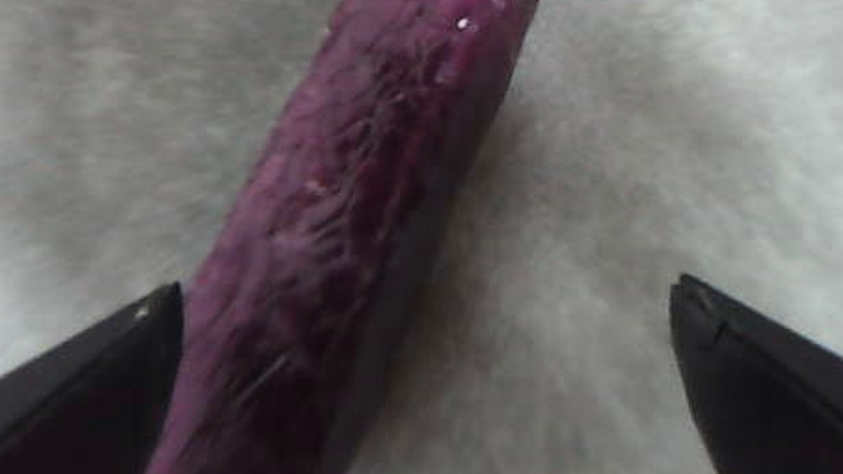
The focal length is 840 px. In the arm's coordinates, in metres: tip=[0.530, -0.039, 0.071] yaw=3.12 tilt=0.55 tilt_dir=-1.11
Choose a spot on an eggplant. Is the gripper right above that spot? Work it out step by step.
Eggplant: at (378, 194)
Where the gripper would land: (493, 290)
Offset right in the picture ≈ -0.013 m
Offset up in the picture ≈ 0.020 m
Picture right, in the arm's axes = (cos(yaw), sin(yaw)) = (cos(3.12), sin(3.12)) = (-1.000, 0.022)
Picture up, in the arm's axes = (-sin(yaw), cos(yaw)) = (-0.022, -1.000)
Move = offset right * picture right + offset up * picture up = -0.013 * (-1.000, 0.022) + 0.020 * (-0.022, -1.000) = (0.013, -0.020) m
Target = tip + move = (0.530, -0.039) + (0.013, -0.020) = (0.543, -0.059) m
Distance to move = sqrt(0.013^2 + (-0.020)^2) = 0.024 m
Lined up (within 0.02 m)? 0.024 >= 0.02, so no
